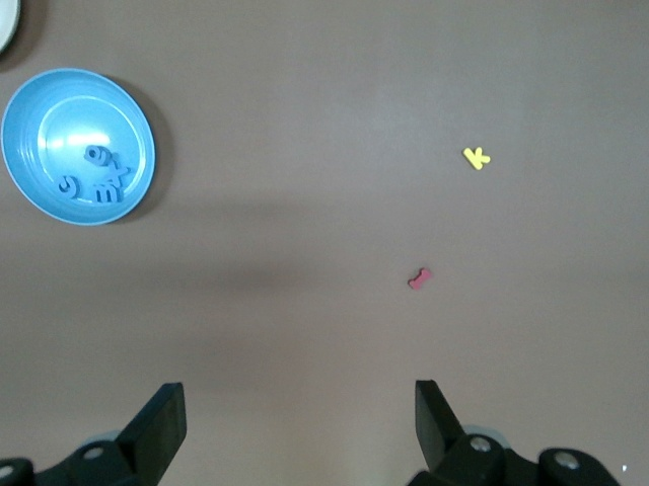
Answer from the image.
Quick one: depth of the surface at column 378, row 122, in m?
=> Approx. 0.523 metres
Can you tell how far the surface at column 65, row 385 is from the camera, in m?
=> Approx. 0.602 metres
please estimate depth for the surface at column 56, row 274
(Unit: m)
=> Approx. 0.567 metres
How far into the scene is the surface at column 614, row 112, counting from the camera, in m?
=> Approx. 0.518 metres
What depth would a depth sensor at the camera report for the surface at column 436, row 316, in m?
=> Approx. 0.577 metres
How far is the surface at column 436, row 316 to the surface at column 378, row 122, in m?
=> Approx. 0.290 metres
